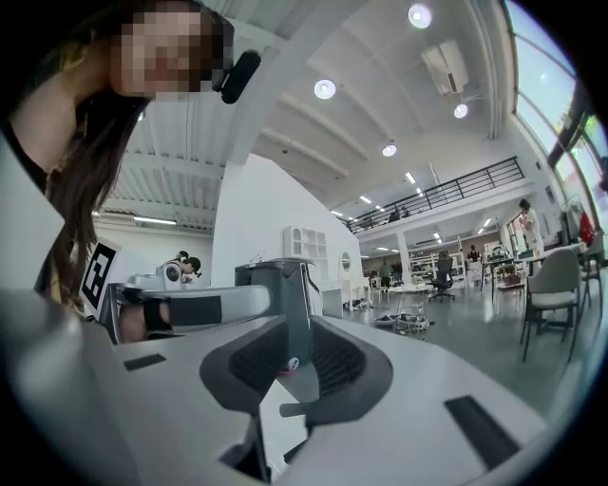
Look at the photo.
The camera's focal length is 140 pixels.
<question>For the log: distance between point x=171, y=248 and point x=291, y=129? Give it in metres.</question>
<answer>5.495 metres</answer>
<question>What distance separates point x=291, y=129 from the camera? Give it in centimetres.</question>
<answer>418.9 centimetres</answer>
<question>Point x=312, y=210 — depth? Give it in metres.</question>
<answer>3.367 metres</answer>
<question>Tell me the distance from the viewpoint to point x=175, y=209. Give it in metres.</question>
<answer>2.630 metres</answer>
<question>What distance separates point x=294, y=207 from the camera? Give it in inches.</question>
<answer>119.6 inches</answer>
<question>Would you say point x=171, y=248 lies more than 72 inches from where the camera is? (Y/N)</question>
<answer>Y</answer>
